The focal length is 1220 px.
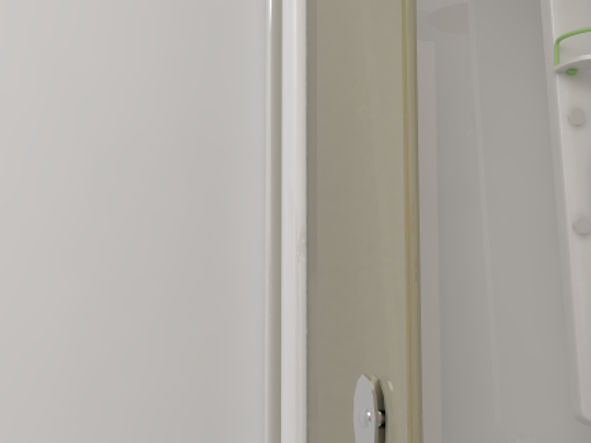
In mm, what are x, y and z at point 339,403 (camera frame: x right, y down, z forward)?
(57, 235, 1562)

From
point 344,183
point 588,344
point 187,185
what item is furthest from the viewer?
point 187,185

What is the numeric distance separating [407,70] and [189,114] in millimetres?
634

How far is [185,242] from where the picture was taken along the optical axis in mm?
2030

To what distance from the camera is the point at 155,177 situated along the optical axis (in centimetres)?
204

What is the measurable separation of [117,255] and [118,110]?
25 cm

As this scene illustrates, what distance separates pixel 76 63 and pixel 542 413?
0.99 metres

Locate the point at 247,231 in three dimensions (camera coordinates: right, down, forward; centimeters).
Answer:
(-8, 2, 206)

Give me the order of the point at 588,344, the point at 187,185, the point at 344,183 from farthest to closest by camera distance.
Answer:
the point at 187,185 → the point at 588,344 → the point at 344,183

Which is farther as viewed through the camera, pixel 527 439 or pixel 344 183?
pixel 527 439

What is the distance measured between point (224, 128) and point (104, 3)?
11.6 inches

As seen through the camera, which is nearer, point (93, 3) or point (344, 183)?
point (344, 183)

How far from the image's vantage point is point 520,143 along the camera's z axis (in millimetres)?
2175

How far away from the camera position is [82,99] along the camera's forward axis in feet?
6.70

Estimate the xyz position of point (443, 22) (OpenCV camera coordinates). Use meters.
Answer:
(0.26, -0.35, 2.19)

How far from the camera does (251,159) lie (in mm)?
2084

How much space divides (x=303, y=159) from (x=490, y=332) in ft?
1.88

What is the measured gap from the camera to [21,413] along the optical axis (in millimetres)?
1916

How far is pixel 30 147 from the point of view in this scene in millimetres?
2004

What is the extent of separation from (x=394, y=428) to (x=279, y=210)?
474mm

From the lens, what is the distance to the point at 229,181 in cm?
207

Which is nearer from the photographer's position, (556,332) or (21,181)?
(21,181)

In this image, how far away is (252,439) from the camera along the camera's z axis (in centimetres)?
199
